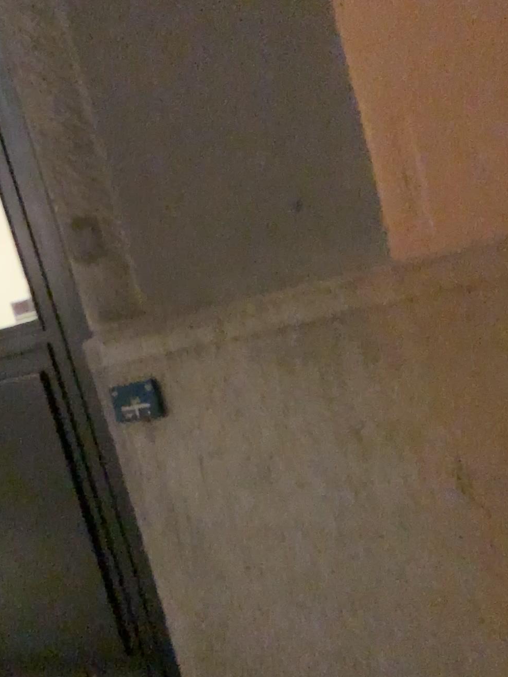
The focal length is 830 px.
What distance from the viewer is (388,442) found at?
130cm

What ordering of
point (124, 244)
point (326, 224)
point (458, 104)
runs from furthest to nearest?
1. point (124, 244)
2. point (326, 224)
3. point (458, 104)

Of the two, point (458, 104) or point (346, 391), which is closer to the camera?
point (458, 104)

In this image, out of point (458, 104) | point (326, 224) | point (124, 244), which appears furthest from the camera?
point (124, 244)

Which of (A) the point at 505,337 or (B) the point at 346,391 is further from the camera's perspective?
(B) the point at 346,391

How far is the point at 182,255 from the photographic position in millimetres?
1457

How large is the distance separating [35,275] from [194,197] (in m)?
0.44

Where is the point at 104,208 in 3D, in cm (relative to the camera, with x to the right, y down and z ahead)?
(-27, -23, 152)

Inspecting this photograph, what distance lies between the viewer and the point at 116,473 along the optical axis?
1.65m

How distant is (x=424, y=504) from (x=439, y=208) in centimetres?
46

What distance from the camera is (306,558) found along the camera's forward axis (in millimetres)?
1430

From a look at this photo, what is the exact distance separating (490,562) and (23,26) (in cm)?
122

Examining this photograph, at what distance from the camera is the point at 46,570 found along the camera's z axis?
1858 mm

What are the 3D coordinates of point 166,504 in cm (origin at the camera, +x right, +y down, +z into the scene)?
(-16, 31, 157)

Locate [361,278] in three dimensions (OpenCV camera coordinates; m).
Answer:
(0.17, -0.09, 1.28)

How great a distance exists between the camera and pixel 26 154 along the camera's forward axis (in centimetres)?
160

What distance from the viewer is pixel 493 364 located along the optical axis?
1.20 m

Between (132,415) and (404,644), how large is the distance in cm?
63

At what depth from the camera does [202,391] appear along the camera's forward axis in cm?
147

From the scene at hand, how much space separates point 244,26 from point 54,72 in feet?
1.32

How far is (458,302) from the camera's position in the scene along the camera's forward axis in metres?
1.21

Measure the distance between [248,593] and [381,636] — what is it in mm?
258
